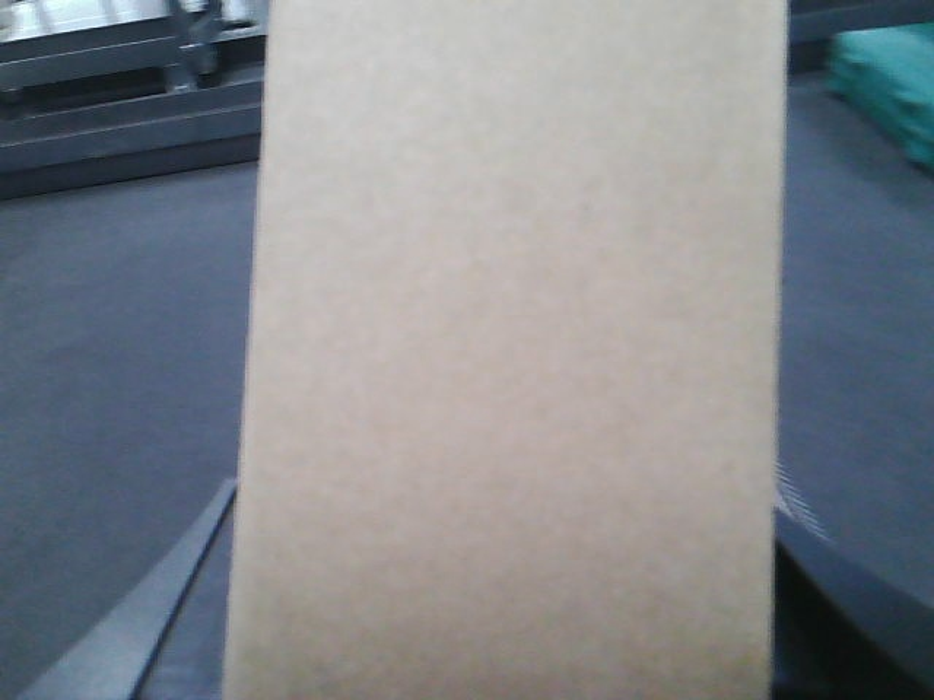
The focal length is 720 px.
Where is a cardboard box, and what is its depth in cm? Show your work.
Location: (511, 350)
Endpoints: (249, 343), (777, 357)
Size in pixels = sqrt((777 - 249)^2 + (357 - 343)^2) = 528 px
Actual size: about 5.5 cm
Depth = focal length * actual size / size in pixels = 720 * 5.5 / 528 = 7.5 cm
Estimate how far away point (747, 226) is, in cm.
7.4
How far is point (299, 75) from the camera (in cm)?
7.7
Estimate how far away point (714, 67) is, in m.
0.07
